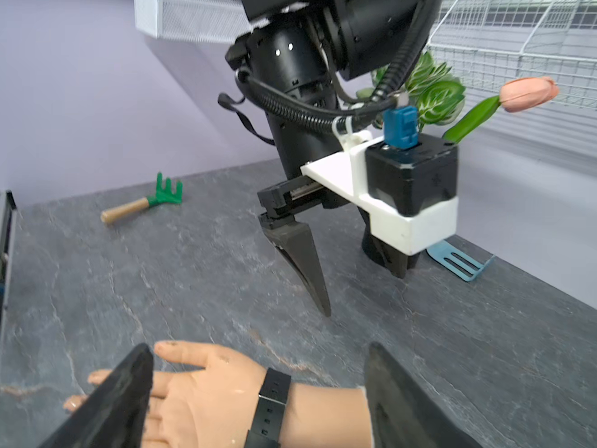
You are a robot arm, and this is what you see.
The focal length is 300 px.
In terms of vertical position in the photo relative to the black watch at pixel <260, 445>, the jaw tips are further up.
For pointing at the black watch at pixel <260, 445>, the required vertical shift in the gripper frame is down.
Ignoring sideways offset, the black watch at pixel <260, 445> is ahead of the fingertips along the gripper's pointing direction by 0.055 m.
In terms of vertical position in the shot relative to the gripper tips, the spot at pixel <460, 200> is further up.
